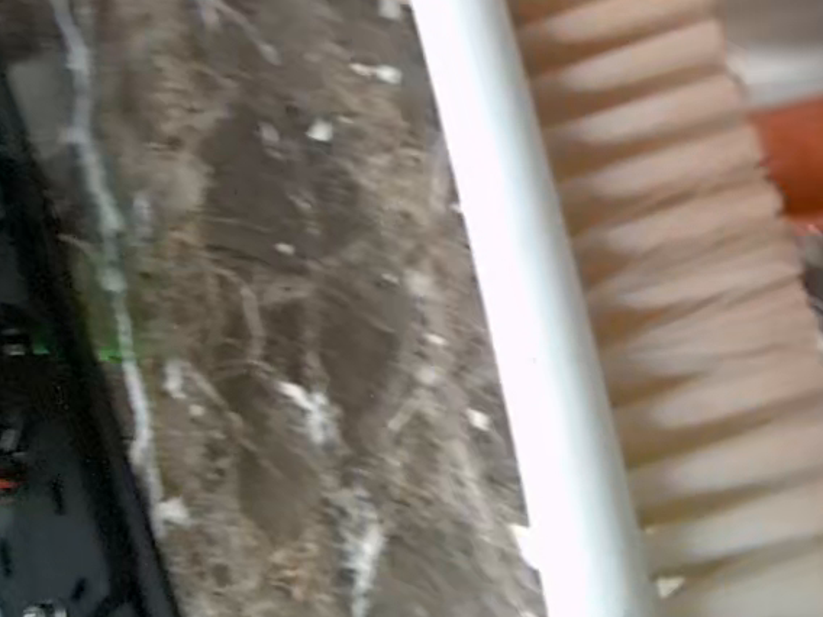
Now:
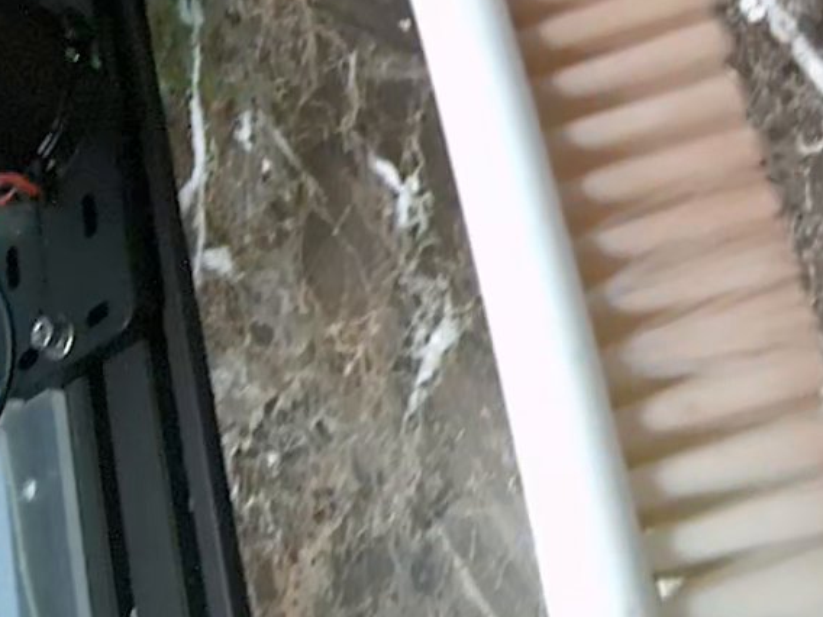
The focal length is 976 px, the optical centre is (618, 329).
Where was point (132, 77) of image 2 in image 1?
[74, 351]
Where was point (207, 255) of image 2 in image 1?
[164, 508]
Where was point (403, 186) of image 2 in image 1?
[311, 402]
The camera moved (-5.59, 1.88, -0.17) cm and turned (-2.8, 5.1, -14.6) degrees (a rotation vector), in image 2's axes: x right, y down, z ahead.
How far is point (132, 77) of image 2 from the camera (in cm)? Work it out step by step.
Match in image 1: (74, 351)
Lens distortion: small, but non-square pixels can throw off triangulation
Depth by eye ≈ 35.5 cm
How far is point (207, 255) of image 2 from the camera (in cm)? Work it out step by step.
Match in image 1: (164, 508)
Lens distortion: small, but non-square pixels can throw off triangulation
Depth by eye ≈ 32.0 cm
